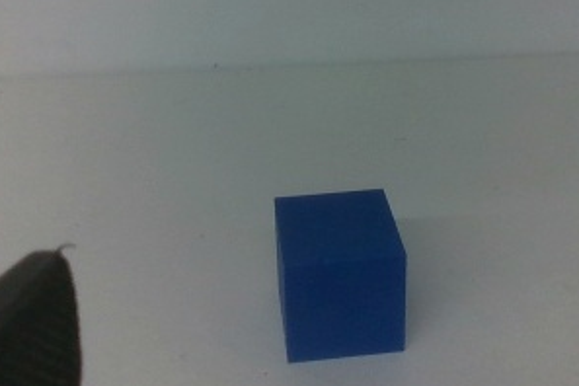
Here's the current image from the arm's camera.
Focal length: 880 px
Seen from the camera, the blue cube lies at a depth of 36.0 cm.
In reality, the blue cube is 5.1 cm wide.
